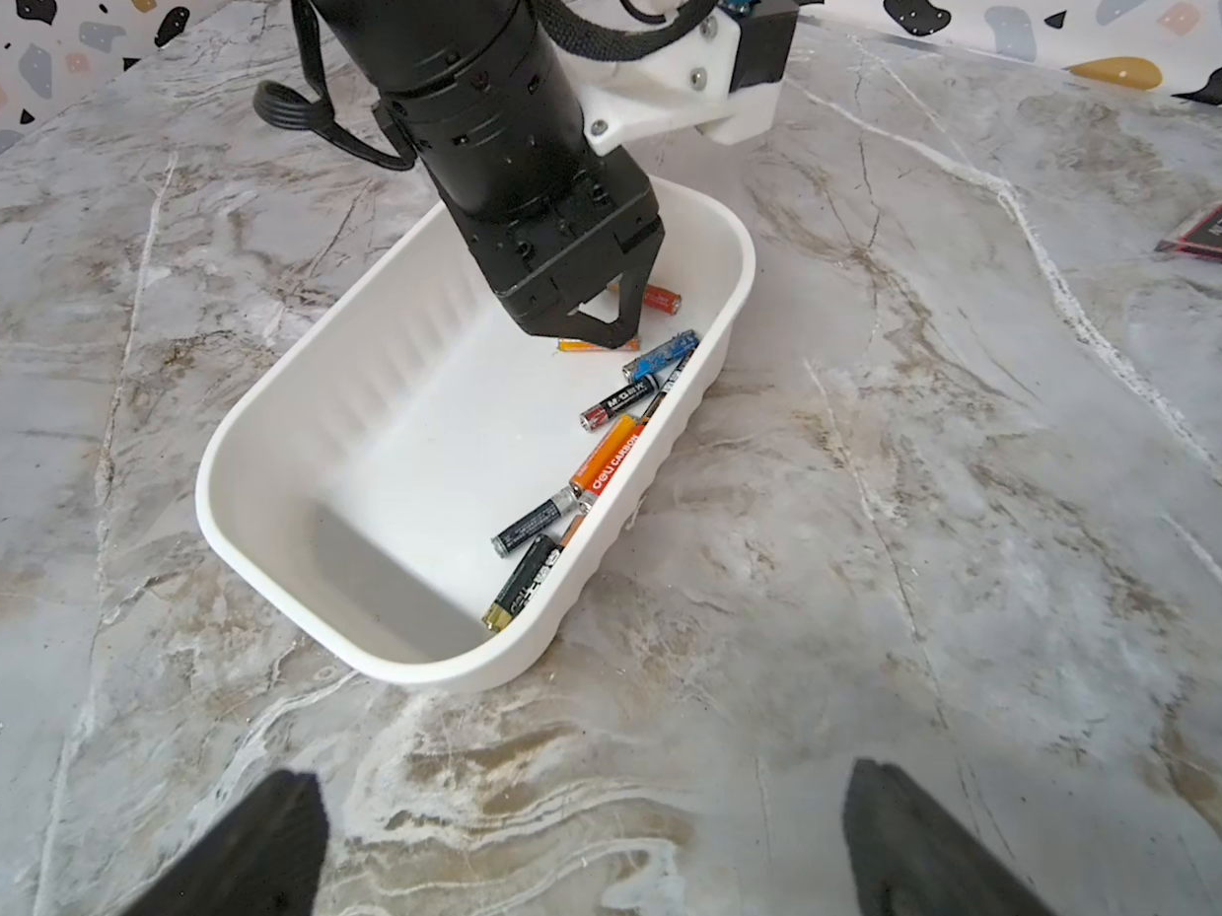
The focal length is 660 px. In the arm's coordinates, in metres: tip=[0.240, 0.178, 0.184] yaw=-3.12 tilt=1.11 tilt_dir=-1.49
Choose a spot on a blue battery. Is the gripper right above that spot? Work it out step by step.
Blue battery: pixel (650, 362)
Going straight down, the gripper lands at: (654, 891)
Offset right in the picture ≈ 0.011 m
Offset up in the picture ≈ 0.209 m
Picture right, in the arm's axes = (cos(yaw), sin(yaw)) = (cos(-3.12), sin(-3.12)) = (-1.000, -0.022)
Picture up, in the arm's axes = (-sin(yaw), cos(yaw)) = (0.022, -1.000)
Move = offset right × picture right + offset up × picture up = 0.011 × (-1.000, -0.022) + 0.209 × (0.022, -1.000) = (-0.006, -0.209) m
New position = tip + move = (0.240, 0.178) + (-0.006, -0.209) = (0.234, -0.031) m
Length of the move = √((-0.006)² + (-0.209)²) = 0.209 m
Lined up (within 0.02 m)? 0.209 ≥ 0.02, so no
